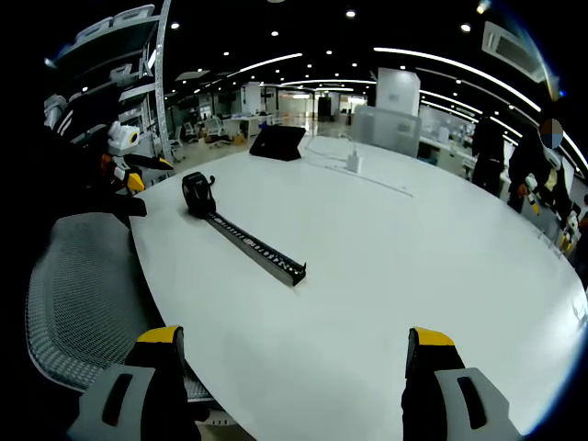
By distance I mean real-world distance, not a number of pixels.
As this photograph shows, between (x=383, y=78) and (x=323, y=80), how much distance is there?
1758 millimetres

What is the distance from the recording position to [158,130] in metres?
0.804

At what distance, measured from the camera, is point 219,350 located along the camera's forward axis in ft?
0.538

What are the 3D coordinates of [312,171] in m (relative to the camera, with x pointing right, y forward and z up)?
(0.051, 0.559, 0.188)

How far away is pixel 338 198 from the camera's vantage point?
41.6 centimetres

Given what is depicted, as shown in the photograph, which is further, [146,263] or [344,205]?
[344,205]

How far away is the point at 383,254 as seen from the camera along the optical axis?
0.279 meters

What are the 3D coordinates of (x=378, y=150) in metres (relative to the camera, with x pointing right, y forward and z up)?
(0.420, 0.867, 0.431)

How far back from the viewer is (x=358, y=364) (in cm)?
15.5

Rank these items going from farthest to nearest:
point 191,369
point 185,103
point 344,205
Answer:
point 185,103, point 344,205, point 191,369

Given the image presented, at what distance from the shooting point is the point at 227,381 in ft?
0.451

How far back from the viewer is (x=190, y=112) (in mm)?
4076

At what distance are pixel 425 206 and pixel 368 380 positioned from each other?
16.88 inches

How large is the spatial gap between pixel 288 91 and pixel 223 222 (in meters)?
5.980

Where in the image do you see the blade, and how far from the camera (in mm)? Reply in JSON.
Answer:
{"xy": [257, 247], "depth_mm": 279}

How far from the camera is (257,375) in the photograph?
5.78 inches

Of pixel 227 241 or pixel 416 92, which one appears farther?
pixel 416 92

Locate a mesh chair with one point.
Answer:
(83, 275)

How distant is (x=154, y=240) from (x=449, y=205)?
72.9 cm
